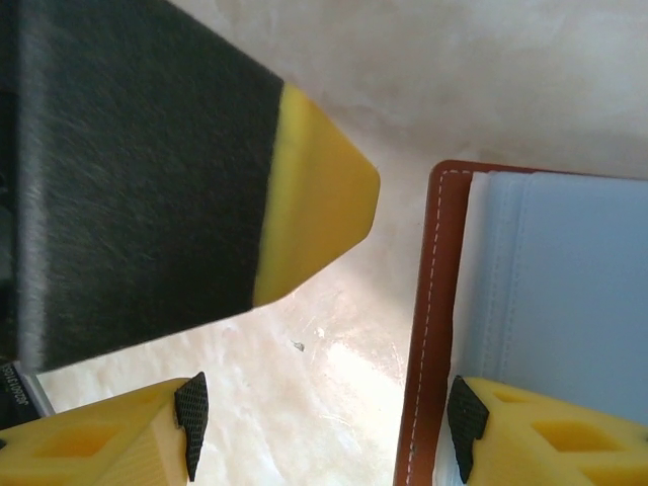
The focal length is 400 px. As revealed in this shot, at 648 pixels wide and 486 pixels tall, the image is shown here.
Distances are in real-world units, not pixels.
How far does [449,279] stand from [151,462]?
0.266 ft

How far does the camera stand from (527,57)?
124 mm

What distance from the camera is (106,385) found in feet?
0.800

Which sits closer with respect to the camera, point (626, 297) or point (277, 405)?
point (626, 297)

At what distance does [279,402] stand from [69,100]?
0.494 ft

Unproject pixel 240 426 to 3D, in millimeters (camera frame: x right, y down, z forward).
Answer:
(-39, 83, 184)

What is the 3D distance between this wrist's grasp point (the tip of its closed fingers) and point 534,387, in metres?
0.050

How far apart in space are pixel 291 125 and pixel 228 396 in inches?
6.36

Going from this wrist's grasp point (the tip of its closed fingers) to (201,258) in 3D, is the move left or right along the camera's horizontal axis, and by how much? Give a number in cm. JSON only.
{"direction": "left", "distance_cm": 1.9}

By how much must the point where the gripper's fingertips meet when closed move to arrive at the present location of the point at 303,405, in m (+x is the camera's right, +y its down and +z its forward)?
(-0.009, 0.031, 0.072)

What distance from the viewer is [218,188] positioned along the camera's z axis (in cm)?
5.9

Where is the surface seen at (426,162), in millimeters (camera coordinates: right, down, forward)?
(36, -30, 140)

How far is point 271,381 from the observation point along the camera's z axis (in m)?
0.175

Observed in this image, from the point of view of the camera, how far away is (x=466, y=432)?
0.084m

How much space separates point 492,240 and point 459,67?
0.229 ft

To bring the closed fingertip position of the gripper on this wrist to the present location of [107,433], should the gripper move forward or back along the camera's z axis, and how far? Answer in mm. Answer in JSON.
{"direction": "back", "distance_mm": 24}

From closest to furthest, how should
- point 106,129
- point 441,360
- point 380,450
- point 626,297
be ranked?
1. point 106,129
2. point 626,297
3. point 441,360
4. point 380,450

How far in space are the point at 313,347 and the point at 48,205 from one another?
126 mm

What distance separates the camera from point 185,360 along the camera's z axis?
0.673 feet

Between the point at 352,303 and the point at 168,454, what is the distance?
0.091 meters

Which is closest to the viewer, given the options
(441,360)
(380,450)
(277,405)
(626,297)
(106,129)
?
(106,129)

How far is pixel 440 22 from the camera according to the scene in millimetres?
139

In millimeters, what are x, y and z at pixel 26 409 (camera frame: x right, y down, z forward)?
(-219, 120, 290)

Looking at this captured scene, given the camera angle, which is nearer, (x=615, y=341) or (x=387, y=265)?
(x=615, y=341)

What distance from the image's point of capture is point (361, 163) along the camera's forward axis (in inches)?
3.16

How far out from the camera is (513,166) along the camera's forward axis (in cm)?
12.1

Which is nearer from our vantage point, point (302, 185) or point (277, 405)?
point (302, 185)
